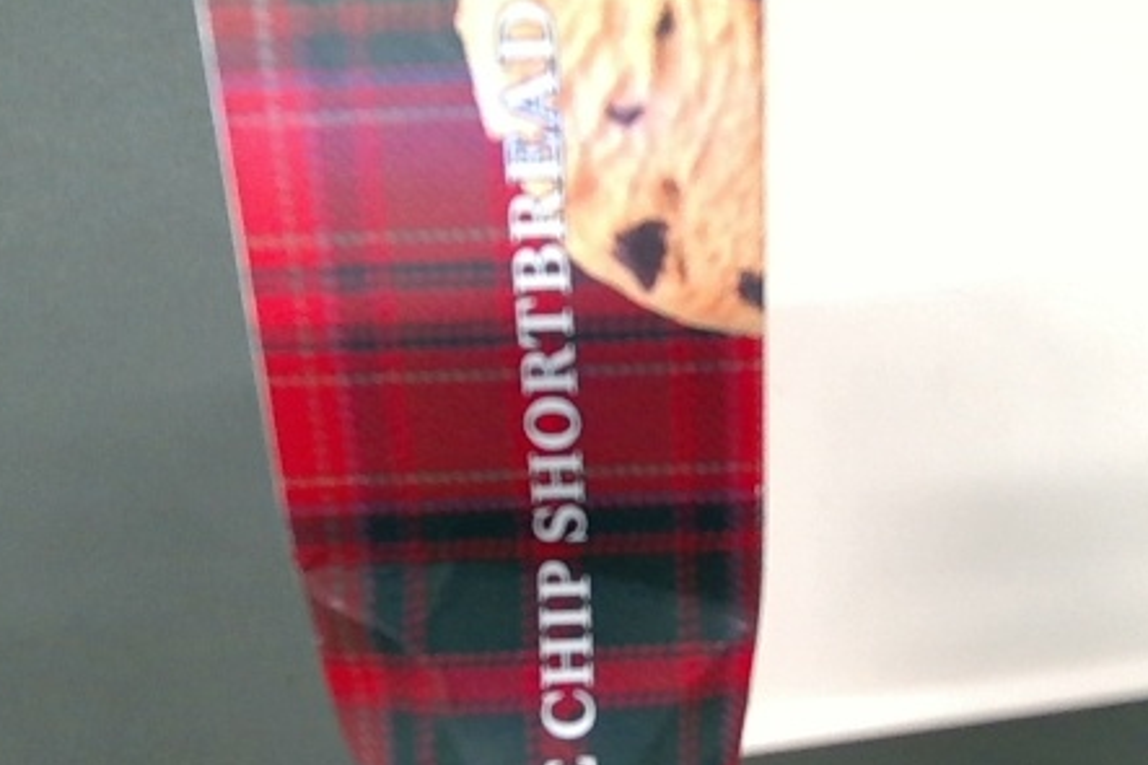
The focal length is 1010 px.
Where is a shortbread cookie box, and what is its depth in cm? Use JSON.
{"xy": [491, 89], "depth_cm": 6.6}
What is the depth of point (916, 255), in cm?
36.0
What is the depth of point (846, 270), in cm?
35.9
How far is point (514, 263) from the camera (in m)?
0.069
